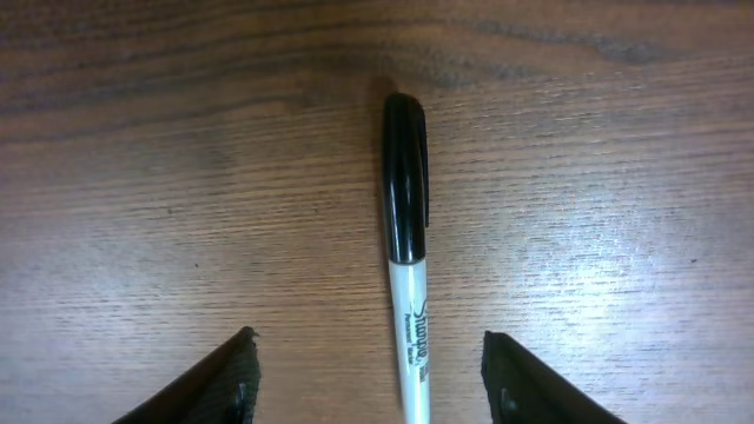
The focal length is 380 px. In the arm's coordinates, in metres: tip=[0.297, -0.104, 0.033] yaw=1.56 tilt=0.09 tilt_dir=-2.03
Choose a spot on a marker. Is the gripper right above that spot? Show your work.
Marker: at (403, 237)
Going straight down, the gripper lands at: (384, 260)
Gap right in the picture ~ 0.007 m
Gap up in the picture ~ 0.017 m
Picture right, in the arm's axes = (cos(yaw), sin(yaw)) = (cos(1.56), sin(1.56)) = (0.011, 1.000)
Picture up, in the arm's axes = (-sin(yaw), cos(yaw)) = (-1.000, 0.011)
Move = gap right * picture right + gap up * picture up = 0.007 * (0.011, 1.000) + 0.017 * (-1.000, 0.011) = (-0.017, 0.007) m
Target = tip + move = (0.297, -0.104) + (-0.017, 0.007) = (0.280, -0.097) m
Distance to move = sqrt((-0.017)**2 + 0.007**2) = 0.018 m
Lined up (within 0.02 m)? 0.018 < 0.02, so yes
